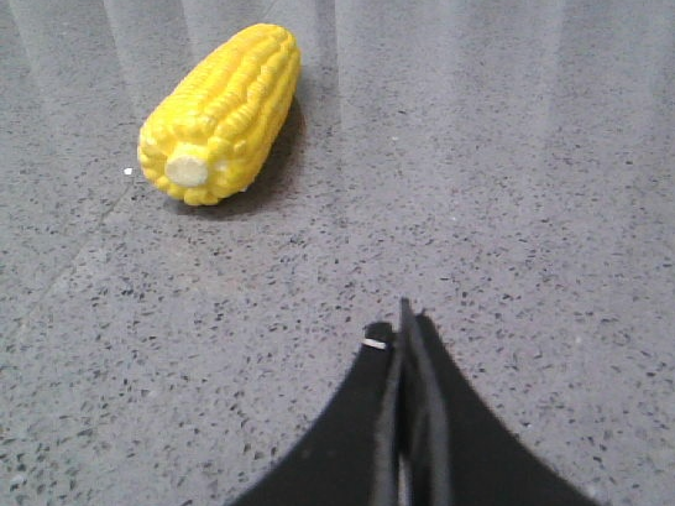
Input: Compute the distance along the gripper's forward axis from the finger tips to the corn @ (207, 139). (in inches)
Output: around 5.4 inches
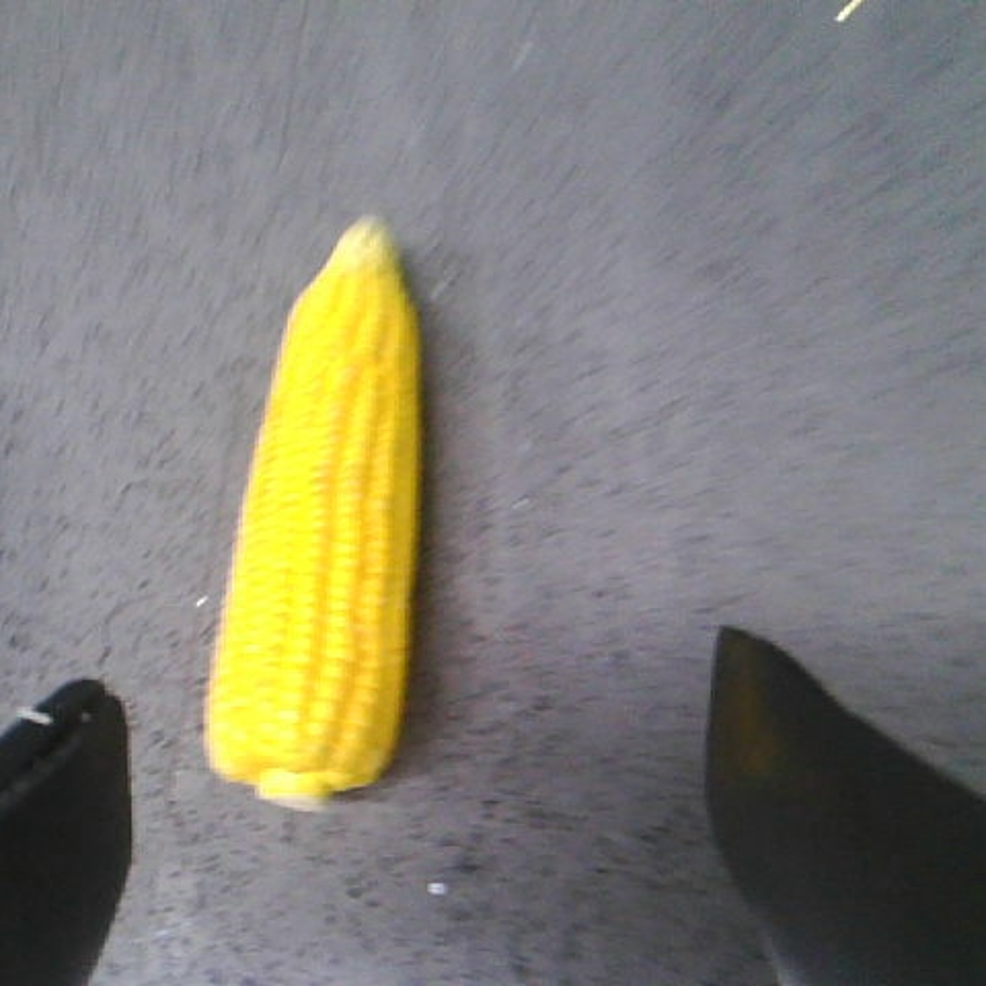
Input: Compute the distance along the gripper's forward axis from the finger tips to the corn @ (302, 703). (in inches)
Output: around 4.5 inches
